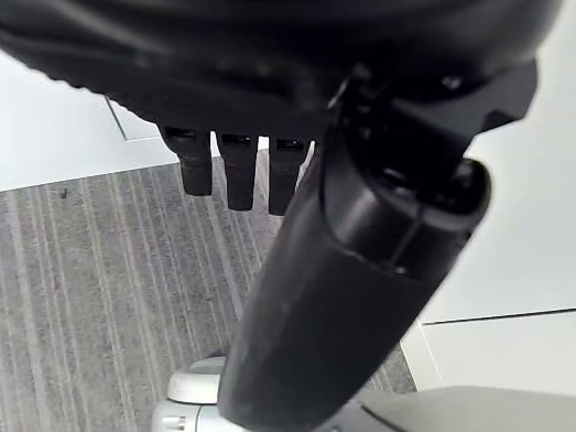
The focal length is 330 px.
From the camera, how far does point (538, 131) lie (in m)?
0.28

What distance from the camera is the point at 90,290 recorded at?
608 millimetres

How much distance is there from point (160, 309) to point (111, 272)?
11.1 cm

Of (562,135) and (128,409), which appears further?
(128,409)

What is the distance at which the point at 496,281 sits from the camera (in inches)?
14.56

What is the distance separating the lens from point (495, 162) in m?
0.33

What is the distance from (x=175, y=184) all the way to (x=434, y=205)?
683 millimetres

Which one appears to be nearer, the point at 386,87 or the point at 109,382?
the point at 386,87

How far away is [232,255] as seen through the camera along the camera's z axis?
2.162 ft

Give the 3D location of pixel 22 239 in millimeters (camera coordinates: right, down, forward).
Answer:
(-473, 42, 615)

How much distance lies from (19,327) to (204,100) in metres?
0.70

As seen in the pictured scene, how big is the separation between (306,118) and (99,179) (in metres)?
0.71

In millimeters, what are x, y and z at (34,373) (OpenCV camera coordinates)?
(-414, 257, 560)

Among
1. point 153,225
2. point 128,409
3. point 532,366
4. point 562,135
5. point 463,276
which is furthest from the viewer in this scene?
point 153,225

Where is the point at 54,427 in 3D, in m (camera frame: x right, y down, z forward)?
(-0.371, 0.336, 0.542)

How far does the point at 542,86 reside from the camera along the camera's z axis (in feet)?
0.88

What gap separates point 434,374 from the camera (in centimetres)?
55.2

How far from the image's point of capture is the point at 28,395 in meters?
0.55

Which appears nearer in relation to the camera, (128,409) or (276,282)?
(276,282)

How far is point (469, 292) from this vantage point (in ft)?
1.37

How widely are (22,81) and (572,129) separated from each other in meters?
0.59

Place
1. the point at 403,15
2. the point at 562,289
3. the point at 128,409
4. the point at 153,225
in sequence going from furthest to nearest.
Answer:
the point at 153,225 → the point at 128,409 → the point at 562,289 → the point at 403,15

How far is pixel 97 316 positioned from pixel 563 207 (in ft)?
2.22
